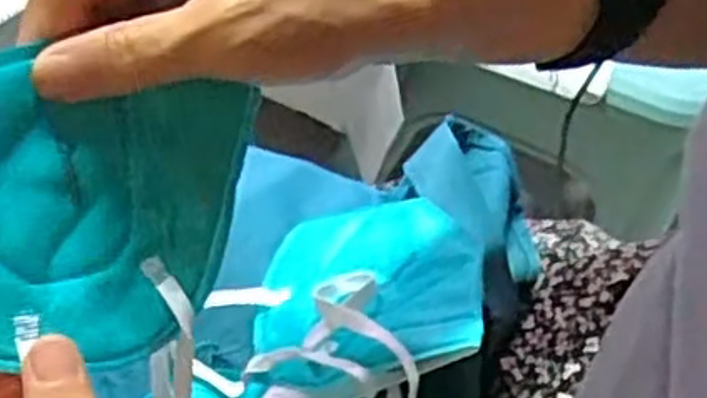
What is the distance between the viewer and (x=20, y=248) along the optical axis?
299mm

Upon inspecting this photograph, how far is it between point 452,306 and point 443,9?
0.13m

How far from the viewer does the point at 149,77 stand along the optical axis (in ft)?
0.96

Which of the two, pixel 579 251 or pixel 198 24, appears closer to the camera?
pixel 198 24

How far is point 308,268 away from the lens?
0.46 m

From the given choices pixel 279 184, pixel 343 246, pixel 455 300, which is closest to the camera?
pixel 455 300

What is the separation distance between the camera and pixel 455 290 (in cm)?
40.4

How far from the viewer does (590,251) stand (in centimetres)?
48.9

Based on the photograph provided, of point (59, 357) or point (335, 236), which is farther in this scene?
point (335, 236)

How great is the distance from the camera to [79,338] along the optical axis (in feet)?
1.02

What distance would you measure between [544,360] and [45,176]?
9.00 inches

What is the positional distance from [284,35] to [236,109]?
0.04m

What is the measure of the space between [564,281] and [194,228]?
0.21m

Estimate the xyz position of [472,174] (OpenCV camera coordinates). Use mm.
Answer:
(59, -12, 495)

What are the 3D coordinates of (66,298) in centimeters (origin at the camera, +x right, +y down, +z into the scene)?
(-9.1, 3.1, 30.8)

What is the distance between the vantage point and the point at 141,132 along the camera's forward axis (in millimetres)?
312

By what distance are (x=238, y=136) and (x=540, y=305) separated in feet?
0.63

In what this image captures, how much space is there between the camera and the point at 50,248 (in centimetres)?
30.4

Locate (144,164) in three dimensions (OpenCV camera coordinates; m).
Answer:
(-0.068, -0.011, 0.315)

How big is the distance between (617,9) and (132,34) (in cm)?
18.1

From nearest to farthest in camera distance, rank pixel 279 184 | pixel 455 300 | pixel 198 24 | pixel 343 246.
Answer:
pixel 198 24
pixel 455 300
pixel 343 246
pixel 279 184

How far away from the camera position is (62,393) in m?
0.29

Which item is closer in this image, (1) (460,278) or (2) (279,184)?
(1) (460,278)
